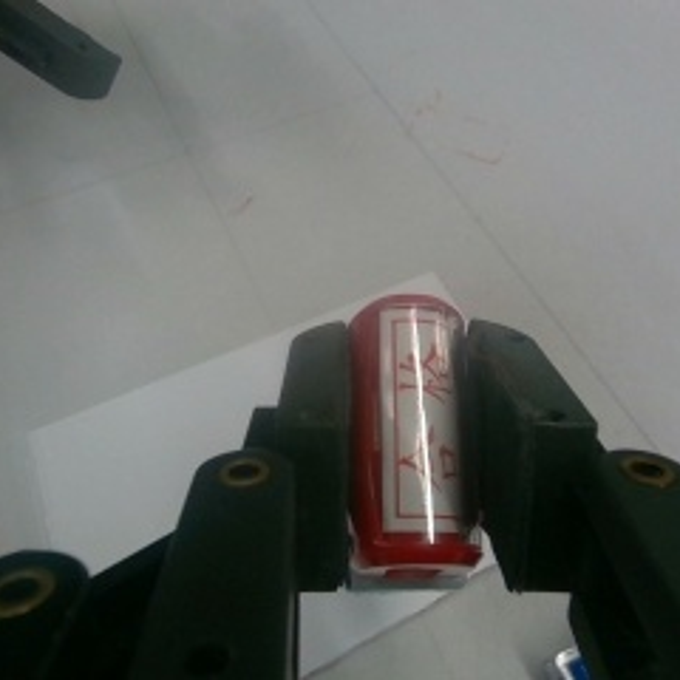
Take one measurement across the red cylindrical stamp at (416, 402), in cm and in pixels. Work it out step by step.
Real size: about 4.2 cm
Edges: (416, 296), (416, 582)
Size in the image = 582 - 296 = 286 px
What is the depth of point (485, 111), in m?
0.28
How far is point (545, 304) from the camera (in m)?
0.22
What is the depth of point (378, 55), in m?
0.30
